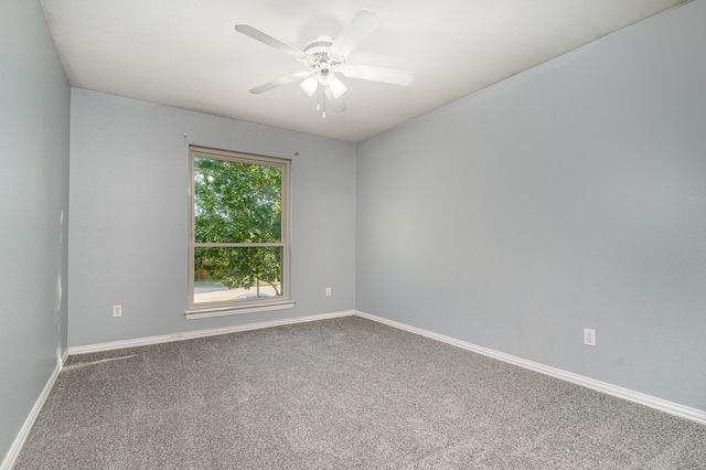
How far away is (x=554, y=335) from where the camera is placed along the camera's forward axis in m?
2.68

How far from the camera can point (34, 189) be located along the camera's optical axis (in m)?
2.02

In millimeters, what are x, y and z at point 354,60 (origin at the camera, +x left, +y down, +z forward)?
(-13, -1391, 2775)

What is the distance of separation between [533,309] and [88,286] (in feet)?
13.0

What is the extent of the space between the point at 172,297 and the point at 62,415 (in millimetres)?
1669

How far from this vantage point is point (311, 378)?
2.62 meters

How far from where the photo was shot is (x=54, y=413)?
2086 mm

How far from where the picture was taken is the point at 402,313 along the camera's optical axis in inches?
163

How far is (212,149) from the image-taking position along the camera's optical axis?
13.1 ft

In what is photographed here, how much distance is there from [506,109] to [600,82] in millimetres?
721

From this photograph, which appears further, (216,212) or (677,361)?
(216,212)

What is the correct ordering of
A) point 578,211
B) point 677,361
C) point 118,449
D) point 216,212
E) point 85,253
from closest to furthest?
point 118,449
point 677,361
point 578,211
point 85,253
point 216,212

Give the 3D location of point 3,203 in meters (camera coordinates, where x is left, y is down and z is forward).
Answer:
(1.52, -0.14, 1.52)

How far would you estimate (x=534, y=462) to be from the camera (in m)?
1.61

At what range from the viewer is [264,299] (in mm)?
4324

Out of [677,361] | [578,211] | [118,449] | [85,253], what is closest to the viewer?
[118,449]

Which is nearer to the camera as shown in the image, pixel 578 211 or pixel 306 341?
pixel 578 211

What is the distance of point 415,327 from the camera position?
3947mm

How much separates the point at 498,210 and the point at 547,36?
1.35 m

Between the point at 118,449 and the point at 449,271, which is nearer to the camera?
the point at 118,449

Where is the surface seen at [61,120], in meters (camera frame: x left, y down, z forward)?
(2.34, -0.91, 2.79)

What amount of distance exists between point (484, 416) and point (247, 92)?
3275mm

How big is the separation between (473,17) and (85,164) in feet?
11.5
